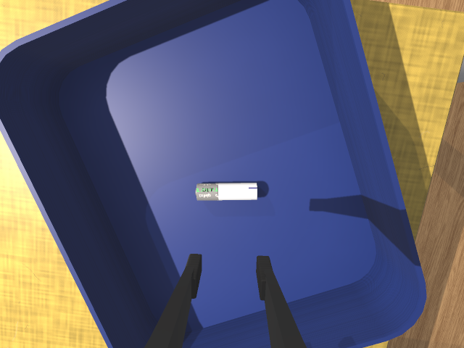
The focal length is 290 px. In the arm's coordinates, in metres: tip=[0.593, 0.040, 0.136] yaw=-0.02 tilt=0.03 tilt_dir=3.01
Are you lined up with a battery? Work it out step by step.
Battery: at (226, 191)
Where the gripper would land: (234, 203)
Gap right in the image ≈ -0.006 m
Gap up in the image ≈ 0.014 m
Image right, in the arm's axes = (cos(yaw), sin(yaw)) = (cos(-0.02), sin(-0.02)) = (1.000, -0.020)
Image up, in the arm's axes = (-sin(yaw), cos(yaw)) = (0.020, 1.000)
Move = gap right · image right + gap up · image up = -0.006 · (1.000, -0.020) + 0.014 · (0.020, 1.000) = (-0.006, 0.014) m
New position = tip + move = (0.593, 0.040) + (-0.006, 0.014) = (0.587, 0.054) m
Distance to move = √((-0.006)² + 0.014²) = 0.015 m
Lined up (within 0.02 m)? 0.015 < 0.02, so yes
